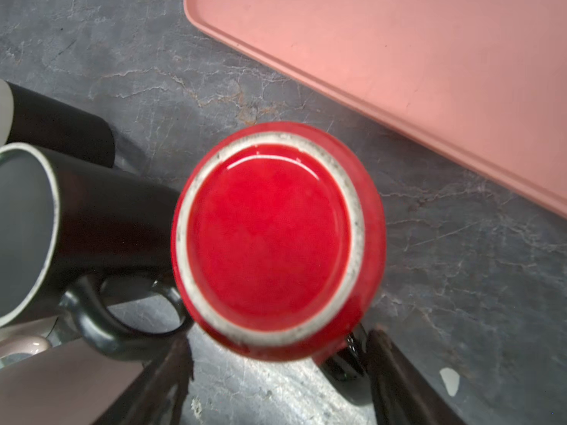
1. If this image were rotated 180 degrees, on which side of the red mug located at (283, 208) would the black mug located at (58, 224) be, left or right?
right
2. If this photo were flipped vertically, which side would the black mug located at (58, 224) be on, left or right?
left
